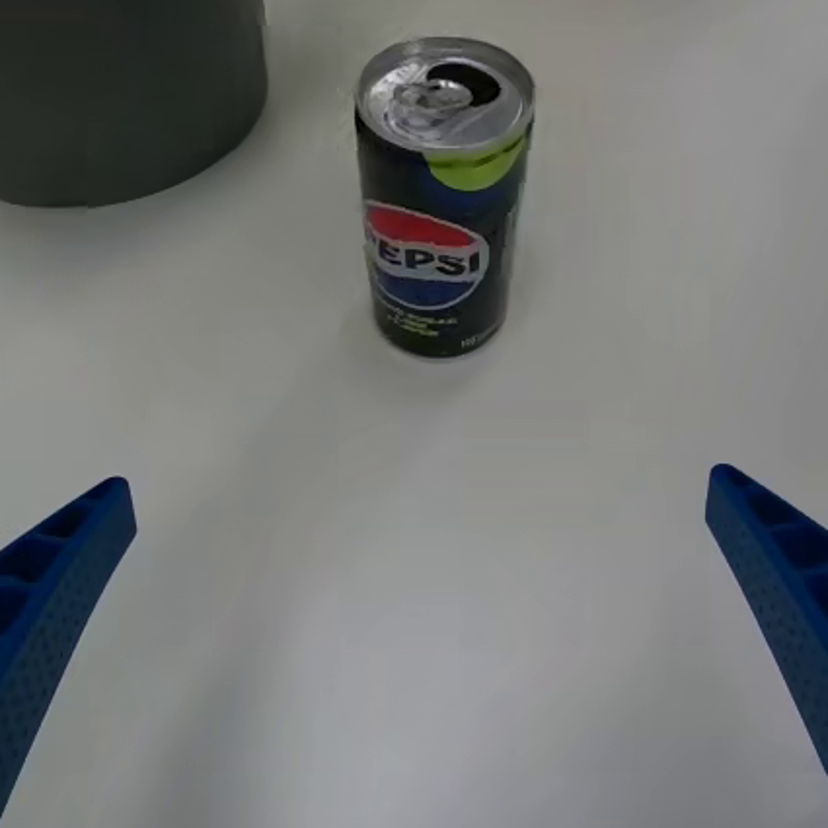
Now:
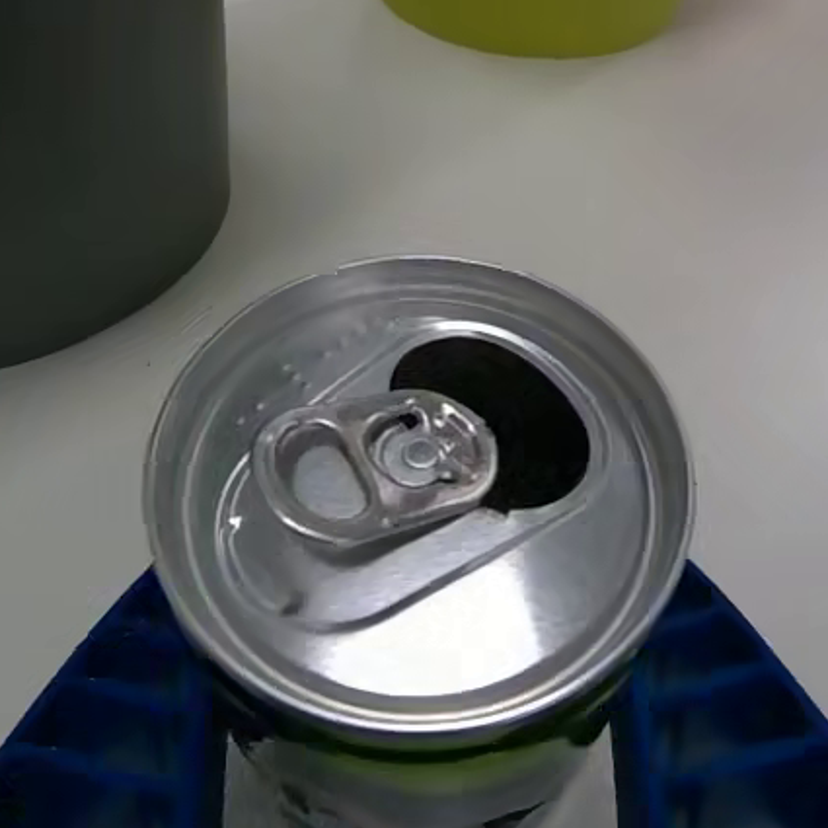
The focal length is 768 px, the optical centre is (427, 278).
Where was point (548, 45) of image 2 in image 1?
out of view
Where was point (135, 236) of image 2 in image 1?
[236, 91]
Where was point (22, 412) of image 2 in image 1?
[198, 205]
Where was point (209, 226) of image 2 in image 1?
[264, 85]
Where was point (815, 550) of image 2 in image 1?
[654, 189]
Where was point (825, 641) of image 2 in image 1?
[661, 225]
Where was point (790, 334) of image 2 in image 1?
[631, 89]
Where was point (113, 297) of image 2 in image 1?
[228, 132]
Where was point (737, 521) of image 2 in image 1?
[612, 184]
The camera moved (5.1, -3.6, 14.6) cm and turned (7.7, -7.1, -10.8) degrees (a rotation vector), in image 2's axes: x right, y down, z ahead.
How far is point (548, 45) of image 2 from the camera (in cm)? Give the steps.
Match in image 1: out of view, so can't triangulate
Depth by eye ≈ 34.4 cm
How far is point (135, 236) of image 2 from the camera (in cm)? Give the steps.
Match in image 1: (236, 91)
Lens distortion: small
Without the rotation = (236, 91) rotated by (-7.7, 7.1, 10.8) degrees = (365, 178)
Shift in x = 365 - 135 = 230 px
Pixels from centre = 365 - 427 = -62 px
Depth = (focal length · move right - pixels from centre · move ahead) / shift = (768 · 5.1 - (-62) · 14.6) / 230 = (3916.8 - (-905.2)) / 230 = 4822 / 230 = 21.0 cm
